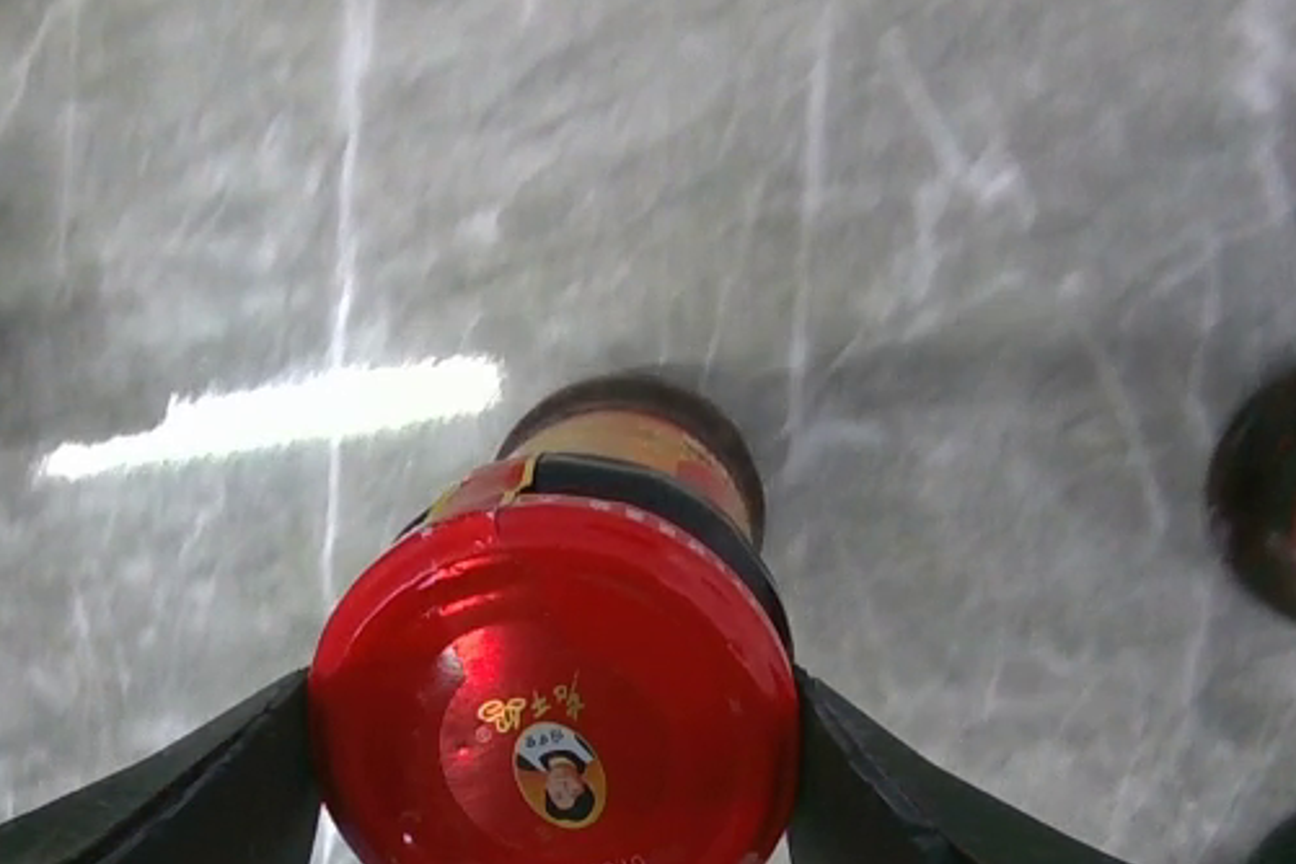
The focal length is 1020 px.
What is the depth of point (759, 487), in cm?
25.5
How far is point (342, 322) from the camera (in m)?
0.261
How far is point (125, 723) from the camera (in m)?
0.296
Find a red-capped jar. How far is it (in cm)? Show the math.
Pixel: (552, 684)
Opposite edges: (315, 714), (787, 635)
Span in pixels = √((787 - 315)² + (714 - 635)²) = 479 px
Real span ≈ 6.1 cm
Depth = focal length · real span / span in pixels = 1020 · 6.1 / 479 = 13.0 cm
